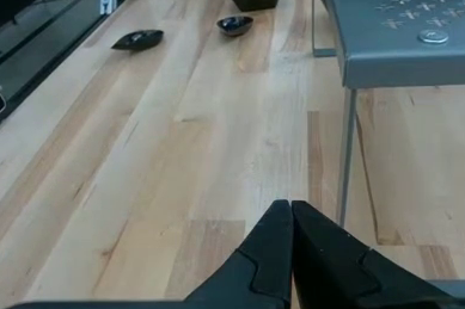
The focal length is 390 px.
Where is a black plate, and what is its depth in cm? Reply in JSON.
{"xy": [139, 39], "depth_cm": 51.1}
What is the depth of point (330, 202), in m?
0.283
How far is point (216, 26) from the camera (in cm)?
55.3
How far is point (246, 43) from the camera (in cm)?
50.3
